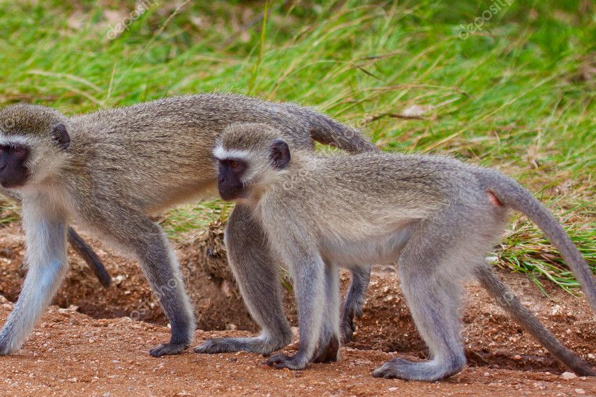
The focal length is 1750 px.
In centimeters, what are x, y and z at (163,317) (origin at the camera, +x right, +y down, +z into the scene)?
(-88, 77, 1141)

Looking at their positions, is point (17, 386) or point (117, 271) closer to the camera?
point (17, 386)

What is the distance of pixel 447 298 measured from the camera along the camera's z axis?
26.8 ft

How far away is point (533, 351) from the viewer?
988 cm

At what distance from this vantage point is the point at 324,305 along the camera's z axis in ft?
28.7

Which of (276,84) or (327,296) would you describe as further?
(276,84)

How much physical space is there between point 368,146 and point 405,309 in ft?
3.48

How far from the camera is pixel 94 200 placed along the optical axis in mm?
8925

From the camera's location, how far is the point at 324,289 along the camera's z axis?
843cm

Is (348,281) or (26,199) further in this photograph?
(348,281)

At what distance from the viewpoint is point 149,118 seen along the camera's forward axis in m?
9.54

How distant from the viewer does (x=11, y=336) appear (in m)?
8.79

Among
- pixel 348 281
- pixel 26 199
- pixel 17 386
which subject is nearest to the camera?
pixel 17 386

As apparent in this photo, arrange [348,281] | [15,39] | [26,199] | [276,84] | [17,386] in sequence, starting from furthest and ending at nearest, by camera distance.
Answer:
[15,39] > [276,84] > [348,281] > [26,199] > [17,386]

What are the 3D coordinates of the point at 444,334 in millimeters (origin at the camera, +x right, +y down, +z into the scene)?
(677, 627, 8085)

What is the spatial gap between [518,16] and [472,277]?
1160 centimetres

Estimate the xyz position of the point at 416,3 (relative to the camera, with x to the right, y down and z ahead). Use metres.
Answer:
(1.22, -2.01, 18.03)

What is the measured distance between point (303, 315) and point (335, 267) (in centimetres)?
70

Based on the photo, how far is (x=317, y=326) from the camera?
8.32 meters

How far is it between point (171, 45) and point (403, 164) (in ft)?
28.8

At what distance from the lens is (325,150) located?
12.4 meters

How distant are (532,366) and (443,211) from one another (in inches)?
84.7

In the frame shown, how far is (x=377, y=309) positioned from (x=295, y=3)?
3837 millimetres
